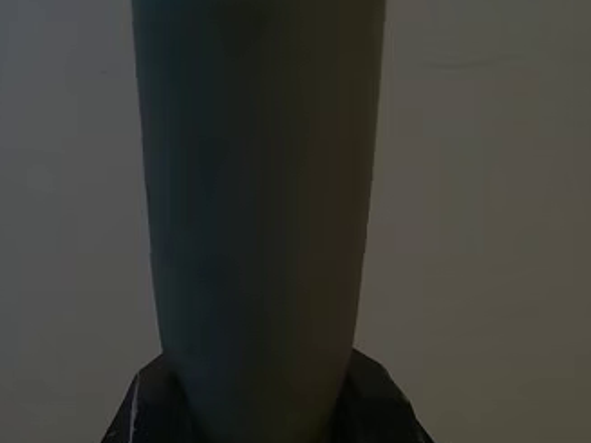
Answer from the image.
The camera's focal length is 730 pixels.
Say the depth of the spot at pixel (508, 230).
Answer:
Approximately 41 cm.
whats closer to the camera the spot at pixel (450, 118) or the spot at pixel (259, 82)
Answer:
The spot at pixel (259, 82) is nearer.
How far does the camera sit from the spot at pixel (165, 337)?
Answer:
Roughly 8 cm from the viewpoint.
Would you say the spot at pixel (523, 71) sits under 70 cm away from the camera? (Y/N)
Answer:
Y.
